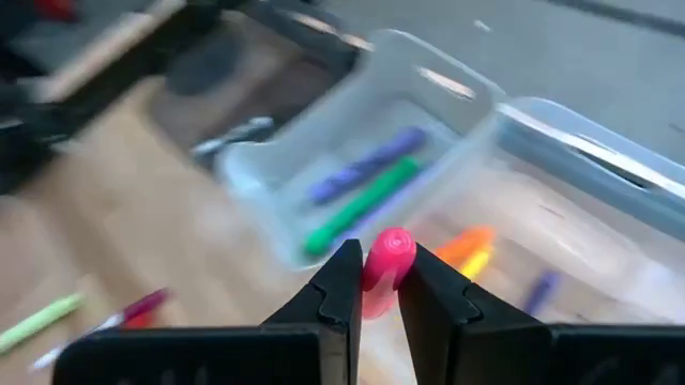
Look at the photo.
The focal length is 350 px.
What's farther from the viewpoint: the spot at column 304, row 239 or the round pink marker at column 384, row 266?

spot at column 304, row 239

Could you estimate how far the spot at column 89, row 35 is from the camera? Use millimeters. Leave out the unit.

2450

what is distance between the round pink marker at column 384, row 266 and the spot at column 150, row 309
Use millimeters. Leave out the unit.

326

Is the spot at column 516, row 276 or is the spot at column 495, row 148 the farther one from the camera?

spot at column 495, row 148

